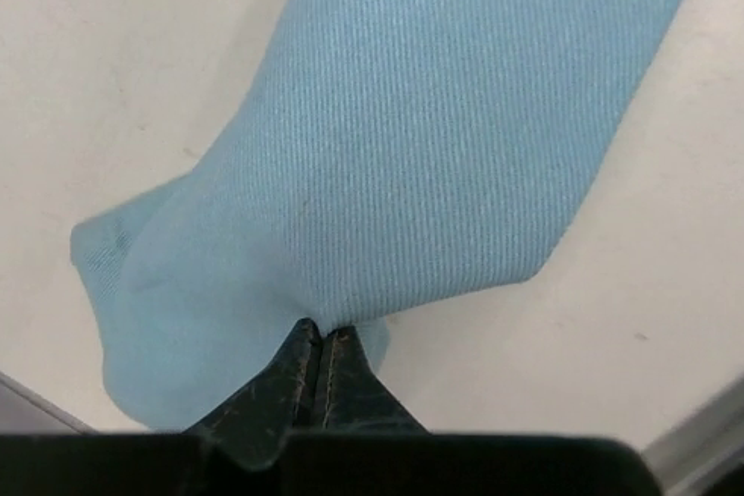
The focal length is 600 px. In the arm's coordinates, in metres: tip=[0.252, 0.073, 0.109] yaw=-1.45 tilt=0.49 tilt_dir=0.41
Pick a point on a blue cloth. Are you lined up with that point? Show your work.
Blue cloth: pixel (411, 150)
Going straight down, the gripper lands at: (341, 305)
Offset right in the picture ≈ 0.017 m
Offset up in the picture ≈ 0.039 m
Picture right, in the arm's axes = (cos(yaw), sin(yaw)) = (cos(-1.45), sin(-1.45)) = (0.121, -0.993)
Picture up, in the arm's axes = (-sin(yaw), cos(yaw)) = (0.993, 0.121)
Move = offset right × picture right + offset up × picture up = 0.017 × (0.121, -0.993) + 0.039 × (0.993, 0.121) = (0.041, -0.012) m
New position = tip + move = (0.252, 0.073) + (0.041, -0.012) = (0.293, 0.061) m
Distance to move = √(0.041² + (-0.012)²) = 0.043 m
Lined up (within 0.02 m)? 0.043 ≥ 0.02, so no
